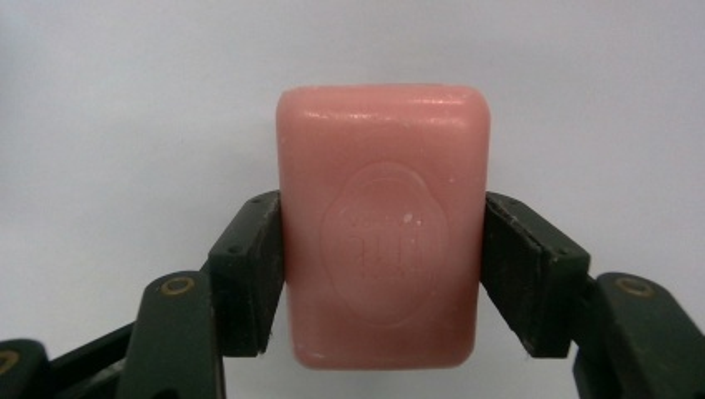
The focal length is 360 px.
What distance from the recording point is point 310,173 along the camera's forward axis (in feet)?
0.267

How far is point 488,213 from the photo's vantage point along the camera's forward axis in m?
0.088

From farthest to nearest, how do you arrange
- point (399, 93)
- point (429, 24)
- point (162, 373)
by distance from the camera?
point (429, 24) > point (399, 93) > point (162, 373)

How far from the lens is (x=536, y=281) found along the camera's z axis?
7.1 centimetres

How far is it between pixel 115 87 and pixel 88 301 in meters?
0.088

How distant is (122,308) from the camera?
0.149 metres

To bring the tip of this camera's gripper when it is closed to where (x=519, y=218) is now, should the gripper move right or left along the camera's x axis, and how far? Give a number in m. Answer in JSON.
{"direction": "right", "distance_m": 0.029}

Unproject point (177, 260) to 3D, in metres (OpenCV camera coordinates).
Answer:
(-0.071, 0.025, 0.147)

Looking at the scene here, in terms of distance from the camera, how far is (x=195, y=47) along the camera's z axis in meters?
0.138

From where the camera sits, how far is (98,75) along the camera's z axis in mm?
139

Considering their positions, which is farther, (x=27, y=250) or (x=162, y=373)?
(x=27, y=250)

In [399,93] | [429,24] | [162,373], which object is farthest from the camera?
[429,24]

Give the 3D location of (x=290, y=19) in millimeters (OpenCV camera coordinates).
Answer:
(-24, -69, 138)

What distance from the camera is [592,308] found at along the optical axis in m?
0.065

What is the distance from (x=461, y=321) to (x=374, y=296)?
0.89 inches

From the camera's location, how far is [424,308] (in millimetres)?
87

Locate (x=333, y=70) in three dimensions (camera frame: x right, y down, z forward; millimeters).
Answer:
(-7, -50, 140)

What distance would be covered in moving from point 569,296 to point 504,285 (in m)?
0.014

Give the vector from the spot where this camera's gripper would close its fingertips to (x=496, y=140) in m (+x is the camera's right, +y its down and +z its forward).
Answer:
(0.049, -0.030, 0.032)

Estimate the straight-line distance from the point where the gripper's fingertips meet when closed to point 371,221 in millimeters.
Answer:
30

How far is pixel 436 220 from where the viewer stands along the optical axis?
0.271 feet

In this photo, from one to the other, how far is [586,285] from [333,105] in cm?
6.2

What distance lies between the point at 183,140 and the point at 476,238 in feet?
0.379

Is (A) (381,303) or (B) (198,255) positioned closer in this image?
(A) (381,303)

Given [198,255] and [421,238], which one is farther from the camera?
[198,255]

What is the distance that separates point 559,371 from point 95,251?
0.665 ft

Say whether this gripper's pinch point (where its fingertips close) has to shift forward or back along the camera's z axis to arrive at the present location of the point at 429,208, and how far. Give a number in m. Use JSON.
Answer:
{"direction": "back", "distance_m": 0.030}
